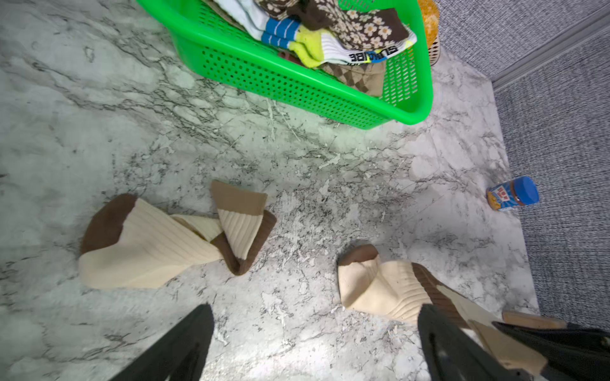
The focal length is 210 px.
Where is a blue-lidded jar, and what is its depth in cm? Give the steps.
Pixel: (513, 193)
Opposite edges: (509, 181), (515, 206)
Apparent span = sqrt((515 - 509)^2 + (206 - 181)^2) = 26 px
Actual span ≈ 5.5 cm
Depth = focal length * actual span / apparent span = 210 * 5.5 / 26 = 44.4 cm
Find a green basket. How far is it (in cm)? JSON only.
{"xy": [200, 37], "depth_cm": 17.6}
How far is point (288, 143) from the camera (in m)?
0.299
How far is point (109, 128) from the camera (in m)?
0.210
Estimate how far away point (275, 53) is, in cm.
31.1
